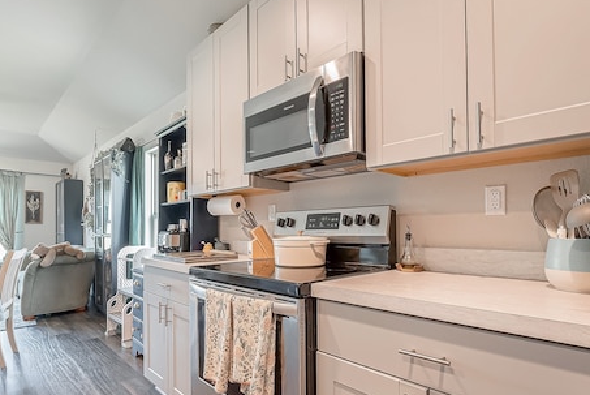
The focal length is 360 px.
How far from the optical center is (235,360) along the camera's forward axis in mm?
1436

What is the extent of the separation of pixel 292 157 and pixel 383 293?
0.84 meters

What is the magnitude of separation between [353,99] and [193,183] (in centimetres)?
142

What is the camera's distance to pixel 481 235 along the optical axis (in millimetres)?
1439

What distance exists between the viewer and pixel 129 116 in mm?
4370

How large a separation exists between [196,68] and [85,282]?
3732mm

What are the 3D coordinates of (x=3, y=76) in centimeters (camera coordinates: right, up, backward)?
(-309, 128, -362)

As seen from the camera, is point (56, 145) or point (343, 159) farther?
point (56, 145)

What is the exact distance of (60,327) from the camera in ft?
13.0

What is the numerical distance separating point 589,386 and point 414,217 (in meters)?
0.94

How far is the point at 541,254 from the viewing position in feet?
4.24

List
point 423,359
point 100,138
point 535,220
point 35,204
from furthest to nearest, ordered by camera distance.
point 35,204 → point 100,138 → point 535,220 → point 423,359

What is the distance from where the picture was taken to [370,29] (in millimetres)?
1467

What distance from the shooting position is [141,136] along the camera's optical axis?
4431 millimetres

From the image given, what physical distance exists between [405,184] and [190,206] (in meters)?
1.66

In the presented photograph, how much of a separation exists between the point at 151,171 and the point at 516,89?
13.0ft

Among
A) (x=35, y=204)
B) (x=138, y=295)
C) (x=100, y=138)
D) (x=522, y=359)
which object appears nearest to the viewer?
(x=522, y=359)

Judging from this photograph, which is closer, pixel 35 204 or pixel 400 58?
pixel 400 58

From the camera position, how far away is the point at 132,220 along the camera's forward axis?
435 cm

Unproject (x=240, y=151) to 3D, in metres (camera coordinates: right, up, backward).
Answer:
(-0.33, 0.27, -2.10)

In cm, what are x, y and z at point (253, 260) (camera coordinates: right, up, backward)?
(-24, -35, -198)

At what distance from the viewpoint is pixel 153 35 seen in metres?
2.78

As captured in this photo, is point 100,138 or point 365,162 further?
point 100,138
